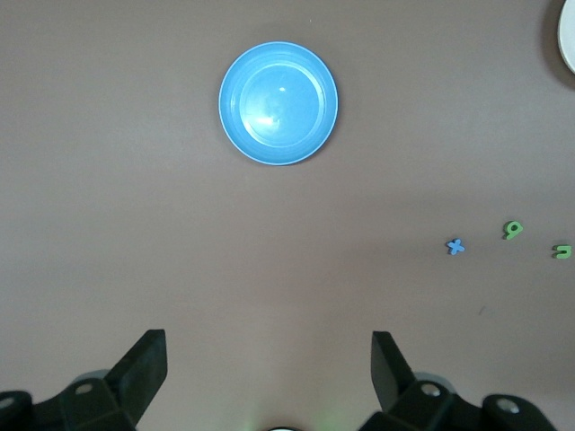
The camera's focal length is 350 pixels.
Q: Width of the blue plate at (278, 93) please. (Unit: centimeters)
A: 19.8 cm
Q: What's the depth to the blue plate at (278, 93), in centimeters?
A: 59.6 cm
